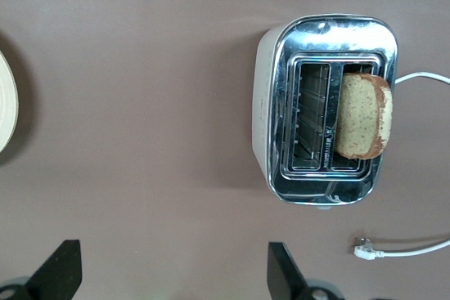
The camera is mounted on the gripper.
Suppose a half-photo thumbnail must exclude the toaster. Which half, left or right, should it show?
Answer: left
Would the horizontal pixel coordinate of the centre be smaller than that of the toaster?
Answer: yes
